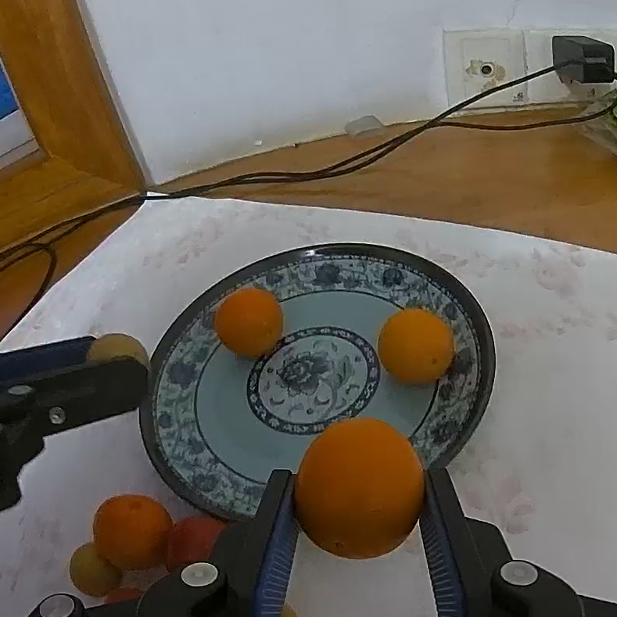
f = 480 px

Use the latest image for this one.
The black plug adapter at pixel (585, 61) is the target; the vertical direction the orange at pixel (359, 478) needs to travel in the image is up.
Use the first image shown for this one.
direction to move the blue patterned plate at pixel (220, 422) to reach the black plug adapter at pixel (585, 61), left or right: right
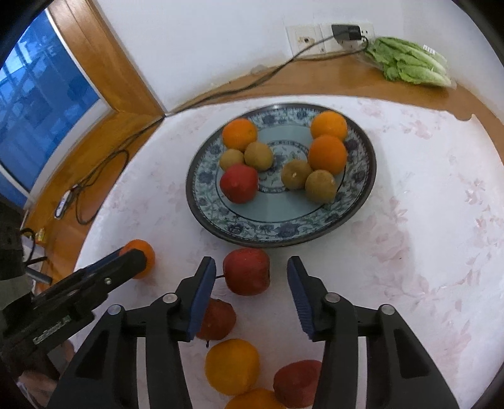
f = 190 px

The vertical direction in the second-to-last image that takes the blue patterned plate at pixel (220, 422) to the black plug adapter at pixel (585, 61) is up.
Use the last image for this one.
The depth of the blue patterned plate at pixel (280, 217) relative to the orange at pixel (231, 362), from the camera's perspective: farther.
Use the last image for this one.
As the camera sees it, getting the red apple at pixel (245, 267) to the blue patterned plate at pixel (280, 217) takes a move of 26 millimetres right, 29 millimetres up and 35 millimetres forward.
